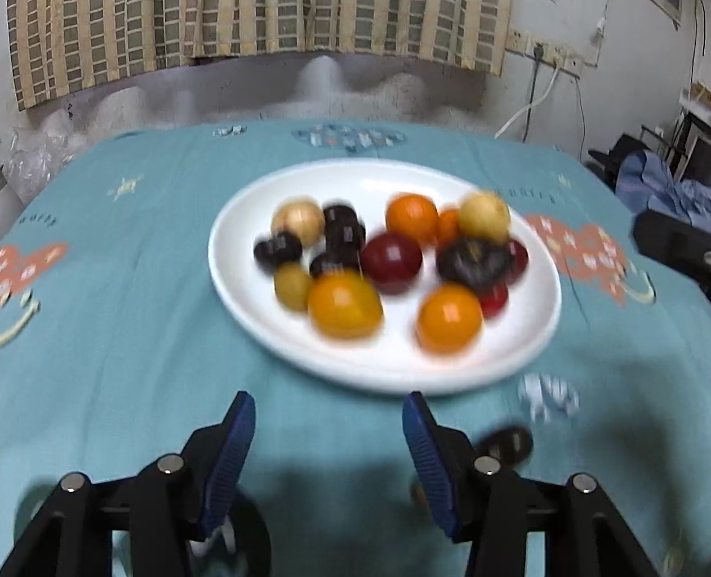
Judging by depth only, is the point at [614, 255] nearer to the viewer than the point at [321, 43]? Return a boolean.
True
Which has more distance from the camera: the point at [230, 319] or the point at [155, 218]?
point at [155, 218]
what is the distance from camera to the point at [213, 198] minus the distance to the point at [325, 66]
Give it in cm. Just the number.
-52.1
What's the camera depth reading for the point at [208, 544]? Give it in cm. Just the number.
11.0
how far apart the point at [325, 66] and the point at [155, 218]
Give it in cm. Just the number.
79.5
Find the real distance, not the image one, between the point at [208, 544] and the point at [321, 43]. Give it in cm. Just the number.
102.2
